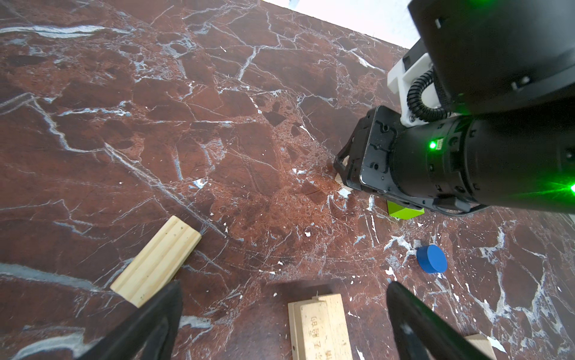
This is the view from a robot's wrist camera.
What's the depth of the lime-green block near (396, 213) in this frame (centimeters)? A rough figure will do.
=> 26 centimeters.
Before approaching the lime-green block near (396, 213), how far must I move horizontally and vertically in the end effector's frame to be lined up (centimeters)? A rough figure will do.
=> Right 15 centimeters / down 7 centimeters.
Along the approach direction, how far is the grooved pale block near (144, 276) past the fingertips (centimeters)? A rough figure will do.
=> 4 centimeters.
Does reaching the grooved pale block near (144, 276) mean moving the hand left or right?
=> Left.
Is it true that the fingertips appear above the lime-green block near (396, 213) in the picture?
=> No.
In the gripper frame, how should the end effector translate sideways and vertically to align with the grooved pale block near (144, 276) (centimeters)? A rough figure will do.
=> Left 10 centimeters / down 4 centimeters.
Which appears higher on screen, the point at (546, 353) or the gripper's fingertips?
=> The gripper's fingertips.
